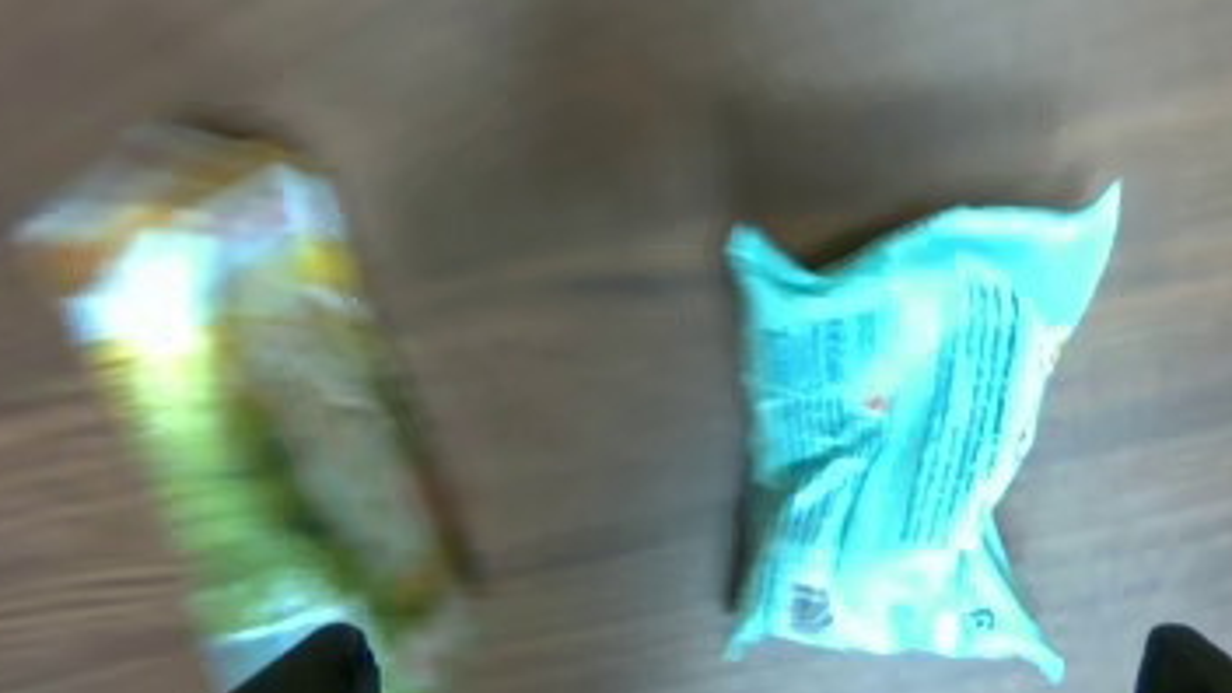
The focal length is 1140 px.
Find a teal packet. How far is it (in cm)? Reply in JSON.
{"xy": [908, 341], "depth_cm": 24.7}
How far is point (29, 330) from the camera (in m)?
0.279
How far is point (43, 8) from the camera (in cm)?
25.3
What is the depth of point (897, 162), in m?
0.258
